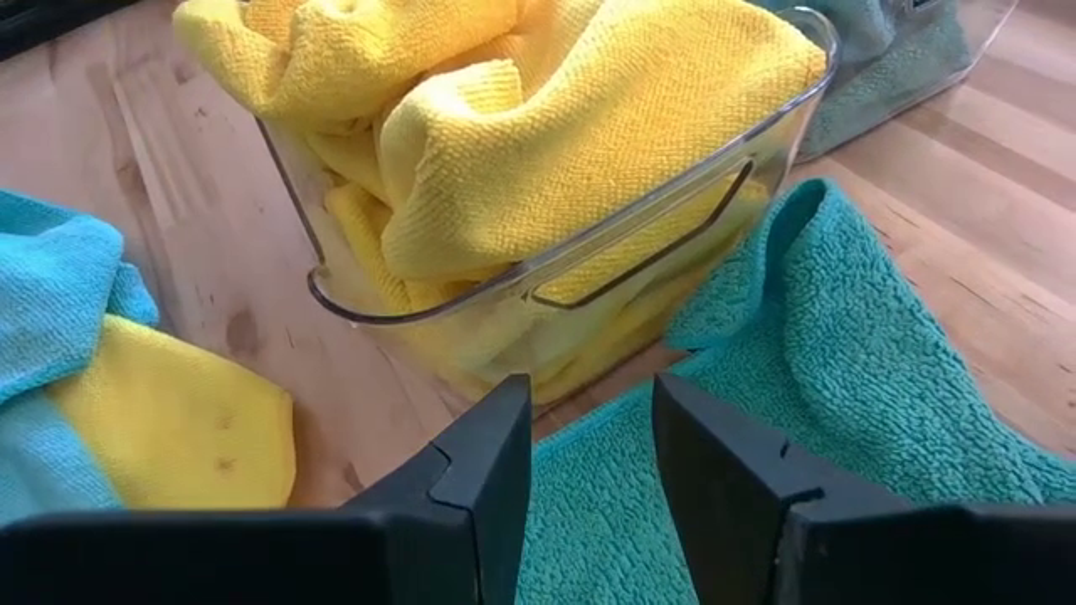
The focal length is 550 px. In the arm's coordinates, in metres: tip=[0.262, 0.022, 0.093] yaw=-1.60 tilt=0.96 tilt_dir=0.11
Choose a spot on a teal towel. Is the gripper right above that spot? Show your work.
Teal towel: at (841, 353)
Going straight down, the gripper lands at: (636, 522)
Error right in the picture ≈ 0.076 m
Error up in the picture ≈ 0.046 m
Picture right, in the arm's axes = (cos(yaw), sin(yaw)) = (cos(-1.60), sin(-1.60)) = (-0.029, -1.000)
Picture up, in the arm's axes = (-sin(yaw), cos(yaw)) = (1.000, -0.029)
Move = error right × picture right + error up × picture up = 0.076 × (-0.029, -1.000) + 0.046 × (1.000, -0.029) = (0.044, -0.077) m
Target = tip + move = (0.262, 0.022) + (0.044, -0.077) = (0.306, -0.055) m
Length of the move = √(0.044² + (-0.077)²) = 0.089 m
Lined up (within 0.02 m)? 0.089 ≥ 0.02, so no
